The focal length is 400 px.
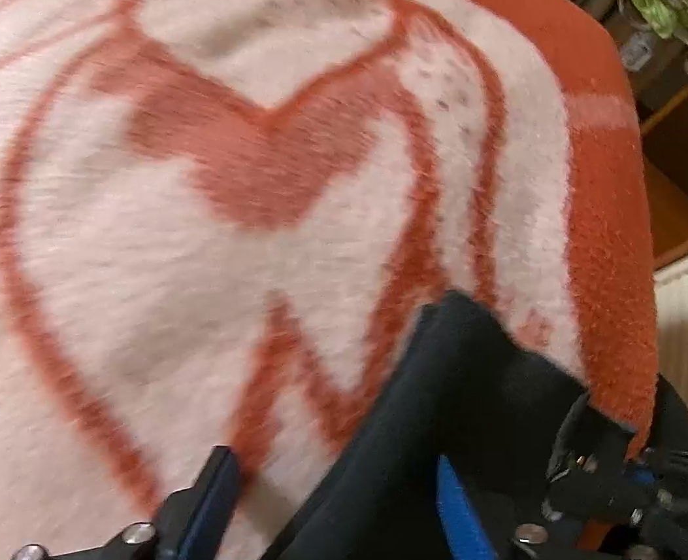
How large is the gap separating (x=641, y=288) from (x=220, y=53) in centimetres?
30.6

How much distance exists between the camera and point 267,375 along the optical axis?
0.14m

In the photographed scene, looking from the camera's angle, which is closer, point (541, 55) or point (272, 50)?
point (272, 50)

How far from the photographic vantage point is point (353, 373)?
0.14 metres

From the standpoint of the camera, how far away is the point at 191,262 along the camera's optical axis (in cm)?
14.9

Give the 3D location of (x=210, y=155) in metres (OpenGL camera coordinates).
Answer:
(-0.060, 0.059, -0.172)

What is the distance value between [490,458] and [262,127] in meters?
0.17

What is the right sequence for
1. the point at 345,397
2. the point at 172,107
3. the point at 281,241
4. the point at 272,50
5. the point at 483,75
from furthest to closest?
the point at 483,75
the point at 272,50
the point at 172,107
the point at 281,241
the point at 345,397

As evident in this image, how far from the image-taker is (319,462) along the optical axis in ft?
0.41

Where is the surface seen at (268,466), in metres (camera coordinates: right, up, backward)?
(-0.026, -0.062, -0.123)

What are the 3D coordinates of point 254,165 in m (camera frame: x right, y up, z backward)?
(-0.039, 0.052, -0.173)

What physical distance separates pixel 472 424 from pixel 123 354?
128mm

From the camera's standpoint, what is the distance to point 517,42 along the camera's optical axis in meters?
0.29

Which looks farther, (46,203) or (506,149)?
(506,149)

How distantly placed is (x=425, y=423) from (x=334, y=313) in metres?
0.05

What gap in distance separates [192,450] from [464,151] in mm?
188

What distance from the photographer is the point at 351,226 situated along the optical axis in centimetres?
16.6

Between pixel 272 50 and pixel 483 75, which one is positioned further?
pixel 483 75

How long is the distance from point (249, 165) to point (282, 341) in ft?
0.27

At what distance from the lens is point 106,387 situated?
0.408 ft

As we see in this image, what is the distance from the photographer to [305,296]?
0.488ft

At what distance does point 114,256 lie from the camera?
0.14 metres

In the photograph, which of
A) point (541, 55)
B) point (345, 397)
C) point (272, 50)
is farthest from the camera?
point (541, 55)
